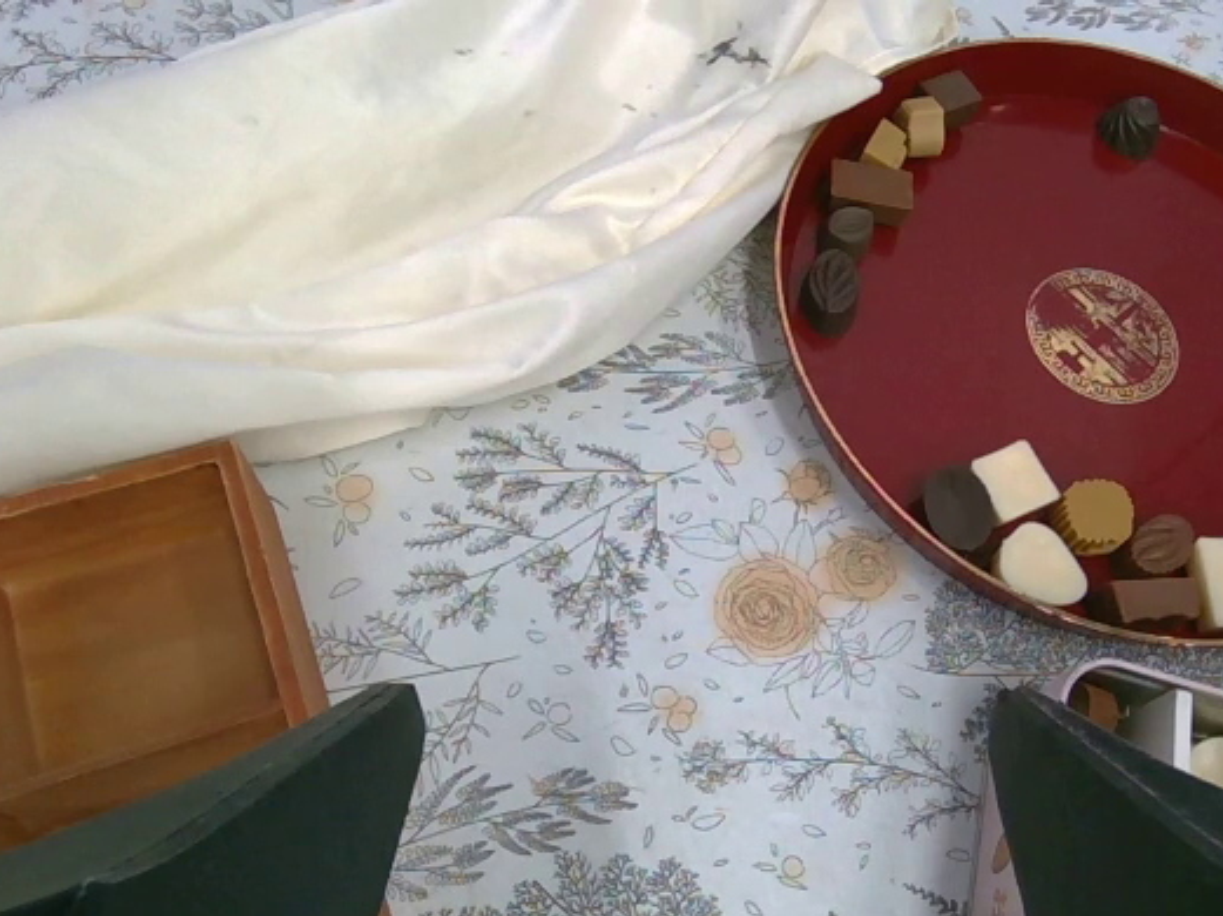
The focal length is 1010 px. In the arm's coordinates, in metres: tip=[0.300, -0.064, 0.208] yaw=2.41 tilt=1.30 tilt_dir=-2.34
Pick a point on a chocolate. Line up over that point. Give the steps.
Chocolate: pixel (829, 292)
Spot straight below the gripper: (637, 881)
Error right in the image ≈ 0.068 m
Error up in the image ≈ 0.229 m
Image right, in the arm's axes = (cos(yaw), sin(yaw)) = (cos(2.41), sin(2.41)) = (-0.744, 0.668)
Image up, in the arm's axes = (-sin(yaw), cos(yaw)) = (-0.668, -0.744)
Move = error right × image right + error up × image up = 0.068 × (-0.744, 0.668) + 0.229 × (-0.668, -0.744) = (-0.204, -0.125) m
Goal = tip + move = (0.300, -0.064) + (-0.204, -0.125) = (0.096, -0.189) m
Distance to move = √((-0.204)² + (-0.125)²) = 0.239 m
Lined up to begin with (within 0.02 m)? 0.239 ≥ 0.02, so no
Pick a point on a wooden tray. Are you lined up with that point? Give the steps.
Wooden tray: pixel (34, 651)
Spot straight below the gripper: (637, 881)
Error right in the image ≈ -0.201 m
Error up in the image ≈ 0.067 m
Image right, in the arm's axes = (cos(yaw), sin(yaw)) = (cos(2.41), sin(2.41)) = (-0.744, 0.668)
Image up, in the arm's axes = (-sin(yaw), cos(yaw)) = (-0.668, -0.744)
Move = error right × image right + error up × image up = -0.201 × (-0.744, 0.668) + 0.067 × (-0.668, -0.744) = (0.105, -0.184) m
Goal = tip + move = (0.300, -0.064) + (0.105, -0.184) = (0.405, -0.248) m
Distance to move = √(0.105² + (-0.184)²) = 0.212 m
Lined up (within 0.02 m)? 0.212 ≥ 0.02, so no
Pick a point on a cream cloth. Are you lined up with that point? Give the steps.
Cream cloth: pixel (325, 233)
Spot straight below the gripper: (637, 881)
Error right in the image ≈ -0.126 m
Error up in the image ≈ 0.223 m
Image right, in the arm's axes = (cos(yaw), sin(yaw)) = (cos(2.41), sin(2.41)) = (-0.744, 0.668)
Image up, in the arm's axes = (-sin(yaw), cos(yaw)) = (-0.668, -0.744)
Move = error right × image right + error up × image up = -0.126 × (-0.744, 0.668) + 0.223 × (-0.668, -0.744) = (-0.055, -0.250) m
Goal = tip + move = (0.300, -0.064) + (-0.055, -0.250) = (0.245, -0.314) m
Distance to move = √((-0.055)² + (-0.250)²) = 0.256 m
Lined up (within 0.02 m)? 0.256 ≥ 0.02, so no
